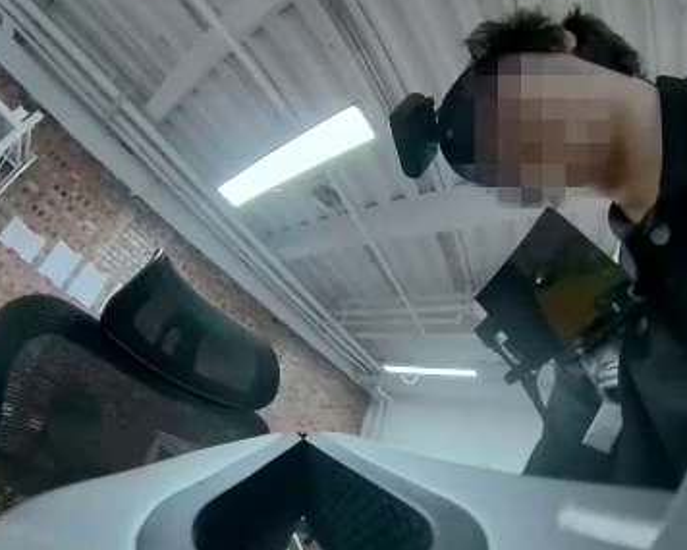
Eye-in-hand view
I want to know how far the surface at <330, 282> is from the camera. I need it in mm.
About 3405 millimetres.
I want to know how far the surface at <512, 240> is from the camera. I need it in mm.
About 2223 millimetres.
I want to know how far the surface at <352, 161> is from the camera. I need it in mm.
About 2104 millimetres.
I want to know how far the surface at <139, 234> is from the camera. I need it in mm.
About 2063 millimetres.
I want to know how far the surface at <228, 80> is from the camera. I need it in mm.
About 1723 millimetres.
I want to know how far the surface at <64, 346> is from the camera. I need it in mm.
About 227 millimetres.
